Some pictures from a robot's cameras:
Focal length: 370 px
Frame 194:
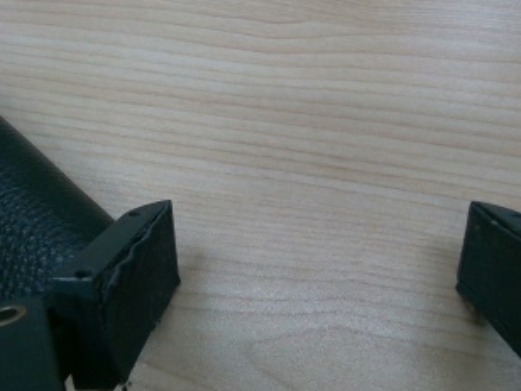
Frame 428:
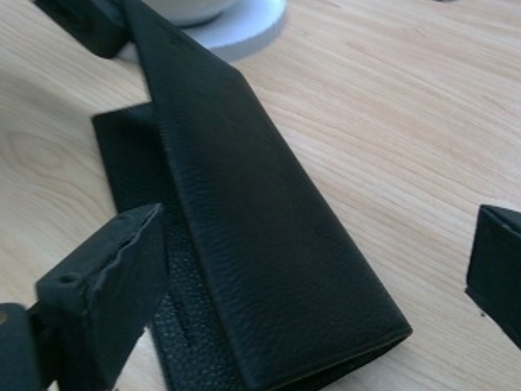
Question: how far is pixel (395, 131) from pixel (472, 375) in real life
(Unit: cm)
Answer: 15.0 centimetres

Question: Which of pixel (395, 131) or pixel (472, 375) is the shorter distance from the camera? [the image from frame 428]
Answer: Pixel (472, 375)

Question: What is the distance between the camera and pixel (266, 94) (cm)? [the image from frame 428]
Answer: 26.1 centimetres

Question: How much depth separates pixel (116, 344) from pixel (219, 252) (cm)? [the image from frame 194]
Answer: 4.2 centimetres

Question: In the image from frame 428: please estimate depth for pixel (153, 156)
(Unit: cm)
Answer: 21.1 centimetres

